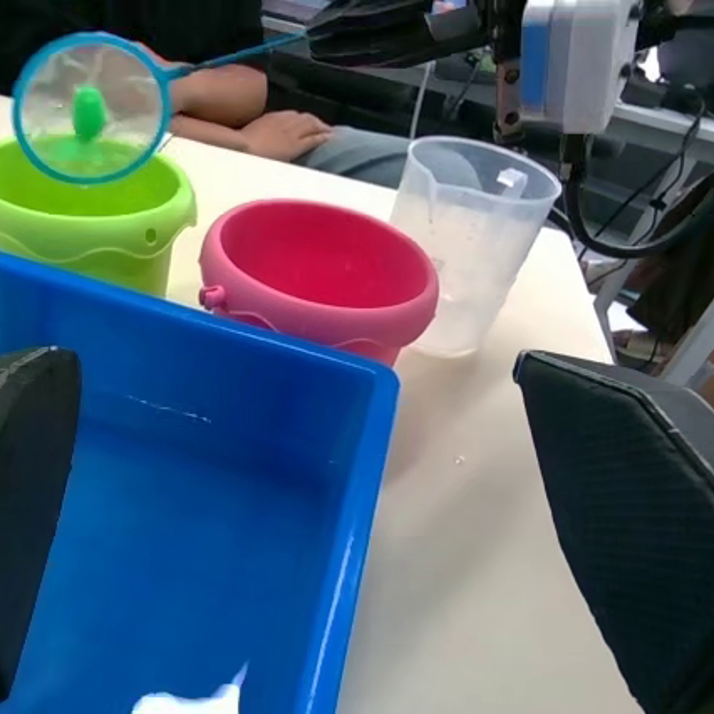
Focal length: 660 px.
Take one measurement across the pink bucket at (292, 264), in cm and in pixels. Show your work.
True span ≈ 10.8 cm
Endpoints: (207, 239), (435, 307)
Span in pixels = √((435 − 207)² + (307 − 239)²) = 238 px
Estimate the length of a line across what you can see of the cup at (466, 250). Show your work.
True span ≈ 8.5 cm
Endpoints: (393, 213), (515, 275)
Span in pixels = √((515 − 393)² + (275 − 213)²) = 137 px
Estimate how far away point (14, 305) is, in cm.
28.7
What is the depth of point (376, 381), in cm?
26.8
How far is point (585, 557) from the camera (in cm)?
8.2
